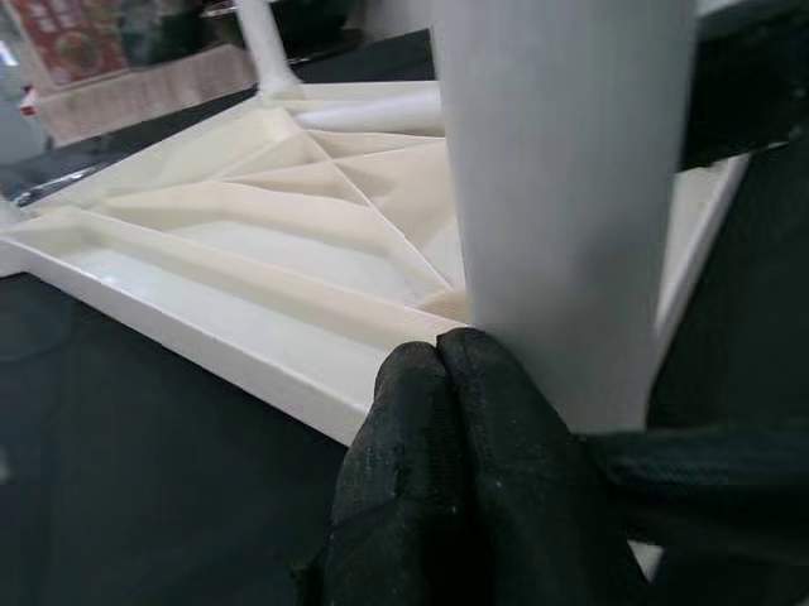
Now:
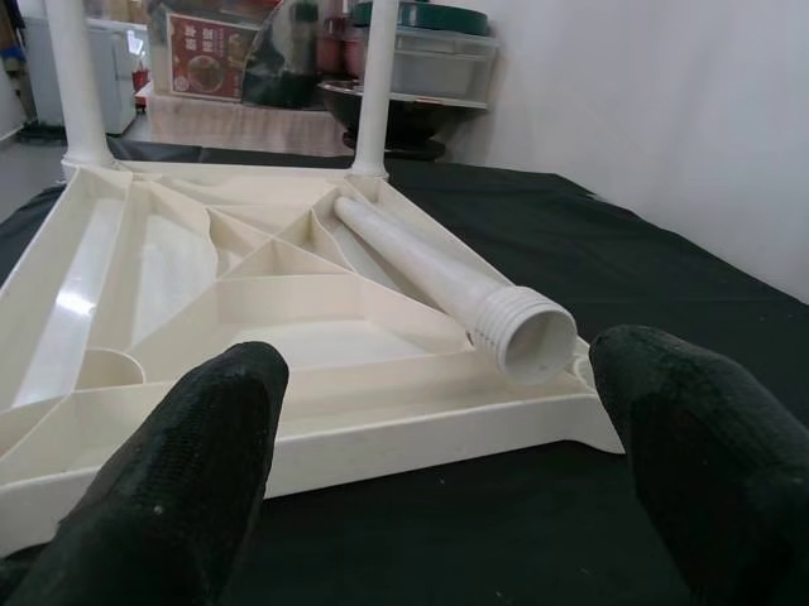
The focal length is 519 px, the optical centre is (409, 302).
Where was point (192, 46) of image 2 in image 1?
[50, 26]
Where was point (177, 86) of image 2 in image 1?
[58, 80]
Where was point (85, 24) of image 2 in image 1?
out of view
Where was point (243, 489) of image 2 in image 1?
on the gripper
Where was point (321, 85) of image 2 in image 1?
[204, 14]
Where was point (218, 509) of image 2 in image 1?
on the gripper
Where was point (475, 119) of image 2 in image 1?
out of view
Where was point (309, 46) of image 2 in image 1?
out of view
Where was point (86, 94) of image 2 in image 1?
out of view
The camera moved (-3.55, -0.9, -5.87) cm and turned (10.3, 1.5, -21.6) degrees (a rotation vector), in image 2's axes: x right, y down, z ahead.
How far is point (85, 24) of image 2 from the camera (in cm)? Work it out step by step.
In image 1: out of view, so can't triangulate
Depth ≈ 51.5 cm
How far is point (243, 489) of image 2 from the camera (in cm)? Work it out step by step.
In image 1: it moves with the camera, so can't triangulate
Depth ≈ 7.7 cm
